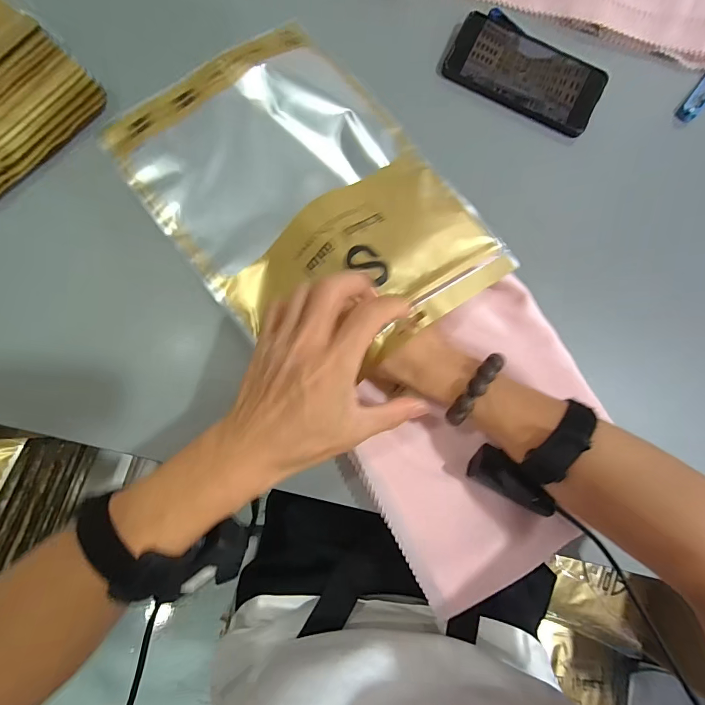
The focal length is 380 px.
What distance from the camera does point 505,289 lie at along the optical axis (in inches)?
13.33

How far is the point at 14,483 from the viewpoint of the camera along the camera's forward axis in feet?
1.758

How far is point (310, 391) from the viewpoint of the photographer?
0.776 feet

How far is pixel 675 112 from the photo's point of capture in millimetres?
419

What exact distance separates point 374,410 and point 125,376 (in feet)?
1.161

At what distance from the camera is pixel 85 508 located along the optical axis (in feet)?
0.761

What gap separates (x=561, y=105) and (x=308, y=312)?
376 mm

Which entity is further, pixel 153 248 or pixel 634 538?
pixel 153 248

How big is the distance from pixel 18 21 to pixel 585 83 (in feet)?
1.886

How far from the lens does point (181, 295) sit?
491 millimetres

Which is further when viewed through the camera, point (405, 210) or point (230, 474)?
point (405, 210)

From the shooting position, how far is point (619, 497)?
9.08 inches

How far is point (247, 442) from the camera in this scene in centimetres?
24.3

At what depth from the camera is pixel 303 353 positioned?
241mm

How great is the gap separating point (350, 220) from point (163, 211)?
185 millimetres

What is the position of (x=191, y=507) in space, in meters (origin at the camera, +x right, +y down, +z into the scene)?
(-0.098, 0.095, 0.232)

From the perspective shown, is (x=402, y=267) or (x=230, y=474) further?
(x=402, y=267)

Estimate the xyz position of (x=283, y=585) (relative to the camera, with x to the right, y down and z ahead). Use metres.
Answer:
(-0.070, 0.236, 0.382)

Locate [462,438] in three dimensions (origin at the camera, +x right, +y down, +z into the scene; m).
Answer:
(0.105, 0.082, 0.357)

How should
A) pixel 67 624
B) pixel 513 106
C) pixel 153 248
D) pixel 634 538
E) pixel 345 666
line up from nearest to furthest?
pixel 67 624
pixel 634 538
pixel 345 666
pixel 513 106
pixel 153 248

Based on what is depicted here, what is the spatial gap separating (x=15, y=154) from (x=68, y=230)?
73 mm

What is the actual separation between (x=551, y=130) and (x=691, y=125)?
0.161 meters

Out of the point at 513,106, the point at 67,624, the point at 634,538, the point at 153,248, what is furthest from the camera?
the point at 153,248
